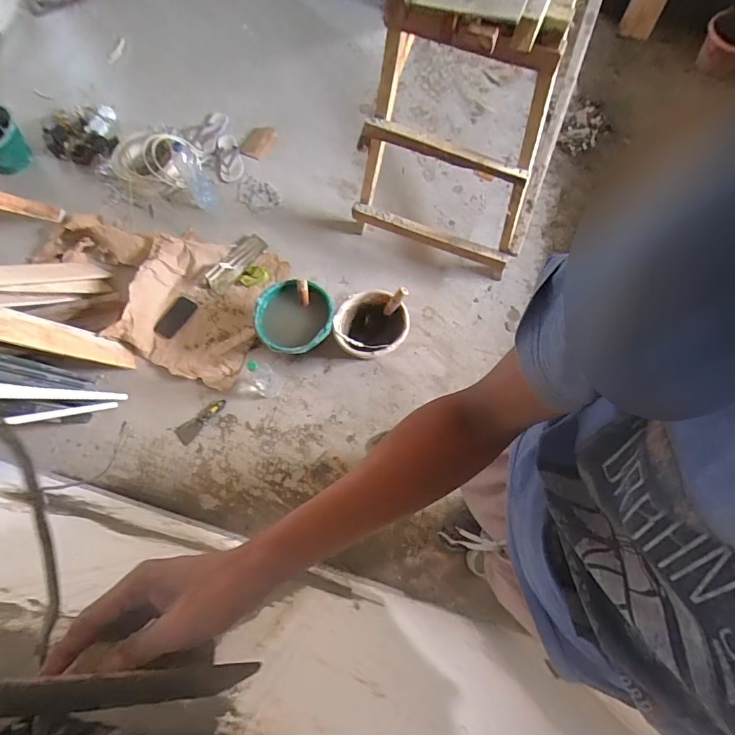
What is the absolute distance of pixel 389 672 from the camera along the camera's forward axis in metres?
0.660

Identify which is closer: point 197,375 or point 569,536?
point 569,536

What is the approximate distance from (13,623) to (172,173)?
167.4 centimetres

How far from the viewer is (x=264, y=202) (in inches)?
71.80

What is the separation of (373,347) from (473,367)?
0.410 meters

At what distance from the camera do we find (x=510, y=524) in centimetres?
51.4

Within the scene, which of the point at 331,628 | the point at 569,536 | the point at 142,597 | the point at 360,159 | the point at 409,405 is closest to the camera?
the point at 142,597

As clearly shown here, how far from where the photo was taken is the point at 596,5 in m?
1.361

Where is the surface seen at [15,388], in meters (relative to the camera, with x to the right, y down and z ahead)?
(-0.968, 0.057, 1.189)

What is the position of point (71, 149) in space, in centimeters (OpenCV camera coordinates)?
(-128.9, -95.0, 188.2)

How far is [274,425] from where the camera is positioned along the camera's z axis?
1546mm

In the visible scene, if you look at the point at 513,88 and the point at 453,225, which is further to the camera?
the point at 513,88

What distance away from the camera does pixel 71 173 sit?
6.163 ft

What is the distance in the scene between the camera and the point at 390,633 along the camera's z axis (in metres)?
0.869

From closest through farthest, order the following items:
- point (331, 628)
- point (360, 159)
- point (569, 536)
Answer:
point (569, 536)
point (331, 628)
point (360, 159)

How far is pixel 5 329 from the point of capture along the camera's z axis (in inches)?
47.20

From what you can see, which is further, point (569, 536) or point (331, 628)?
point (331, 628)

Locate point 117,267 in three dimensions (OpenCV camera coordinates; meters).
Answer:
(-0.993, -0.397, 1.719)

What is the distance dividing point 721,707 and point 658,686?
8.0 cm

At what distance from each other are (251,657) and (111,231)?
5.457 ft

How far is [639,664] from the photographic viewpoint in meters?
0.325

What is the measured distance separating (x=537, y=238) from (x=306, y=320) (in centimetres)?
100.1

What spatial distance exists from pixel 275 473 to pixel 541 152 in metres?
1.393
